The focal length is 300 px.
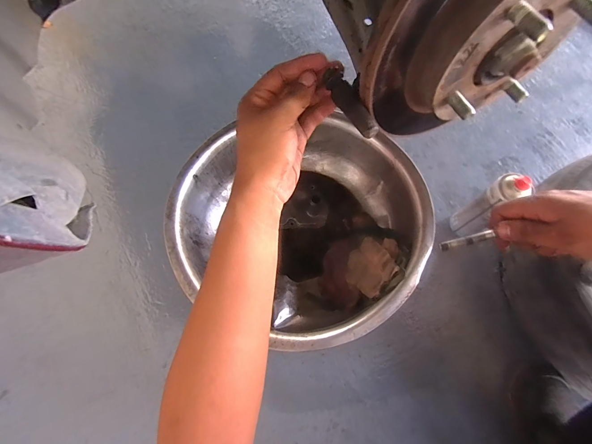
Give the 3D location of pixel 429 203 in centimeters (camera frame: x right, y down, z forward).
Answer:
(26.5, -3.6, 59.9)

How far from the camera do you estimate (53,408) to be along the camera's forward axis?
0.623 m

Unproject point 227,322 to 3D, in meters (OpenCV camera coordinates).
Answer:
(-0.057, 0.085, 0.256)

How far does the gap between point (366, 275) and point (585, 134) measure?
81.1 cm

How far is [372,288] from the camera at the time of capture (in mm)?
581

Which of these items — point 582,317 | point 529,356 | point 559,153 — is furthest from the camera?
point 559,153

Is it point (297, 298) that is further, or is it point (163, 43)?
point (163, 43)

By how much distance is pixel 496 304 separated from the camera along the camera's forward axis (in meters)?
0.669

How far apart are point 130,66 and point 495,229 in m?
1.133

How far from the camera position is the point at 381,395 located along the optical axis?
627mm

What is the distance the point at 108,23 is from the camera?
3.125ft

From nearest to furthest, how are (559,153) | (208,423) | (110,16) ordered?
(208,423), (559,153), (110,16)

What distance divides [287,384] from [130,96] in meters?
0.976

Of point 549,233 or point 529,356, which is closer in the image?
point 549,233

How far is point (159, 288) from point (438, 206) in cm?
71.6

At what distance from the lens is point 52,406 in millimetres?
627

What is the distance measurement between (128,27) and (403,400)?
1304 millimetres

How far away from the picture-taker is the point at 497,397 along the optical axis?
24.68 inches

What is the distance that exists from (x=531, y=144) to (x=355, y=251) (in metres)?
0.607

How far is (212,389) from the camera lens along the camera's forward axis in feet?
0.798

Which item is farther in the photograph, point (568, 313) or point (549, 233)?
point (568, 313)

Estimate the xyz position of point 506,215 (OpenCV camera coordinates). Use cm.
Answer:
(22.9, -0.7, 32.9)

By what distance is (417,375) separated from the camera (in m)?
0.652
